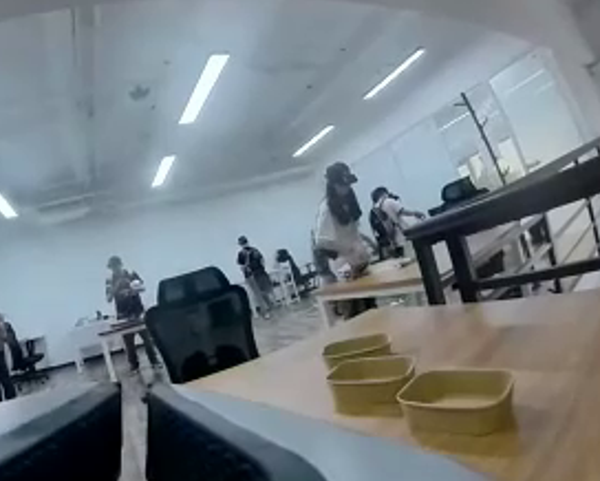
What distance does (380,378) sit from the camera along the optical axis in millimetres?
767

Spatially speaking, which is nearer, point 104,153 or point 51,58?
point 51,58

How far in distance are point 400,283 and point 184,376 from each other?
1.159 m

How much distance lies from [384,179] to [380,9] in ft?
9.522

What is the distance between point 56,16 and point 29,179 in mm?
3120

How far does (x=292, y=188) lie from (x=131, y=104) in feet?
12.616

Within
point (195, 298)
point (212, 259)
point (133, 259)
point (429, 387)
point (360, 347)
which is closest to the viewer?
point (429, 387)

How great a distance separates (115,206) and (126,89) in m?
2.458

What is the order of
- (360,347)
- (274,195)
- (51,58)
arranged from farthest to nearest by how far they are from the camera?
(274,195) > (51,58) > (360,347)

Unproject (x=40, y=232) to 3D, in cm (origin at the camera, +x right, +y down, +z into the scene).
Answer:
(-422.6, -8.5, 438.4)

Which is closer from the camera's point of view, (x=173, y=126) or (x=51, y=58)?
(x=51, y=58)

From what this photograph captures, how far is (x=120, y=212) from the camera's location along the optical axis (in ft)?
16.928

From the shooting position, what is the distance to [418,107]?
19.324ft

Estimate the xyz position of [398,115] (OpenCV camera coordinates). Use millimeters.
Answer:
(1836, -2128, 6157)

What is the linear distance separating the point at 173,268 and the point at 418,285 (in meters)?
4.680

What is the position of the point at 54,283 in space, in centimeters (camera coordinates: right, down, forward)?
(-395.4, 81.2, 445.6)

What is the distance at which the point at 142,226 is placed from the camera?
17.509 feet

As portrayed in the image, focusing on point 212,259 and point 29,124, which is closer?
point 29,124

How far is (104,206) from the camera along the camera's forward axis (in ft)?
16.441

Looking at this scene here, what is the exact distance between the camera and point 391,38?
5.200 metres

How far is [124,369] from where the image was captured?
4332 mm

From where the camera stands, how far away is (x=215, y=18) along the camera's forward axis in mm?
3152

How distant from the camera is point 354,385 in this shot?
68.1 cm
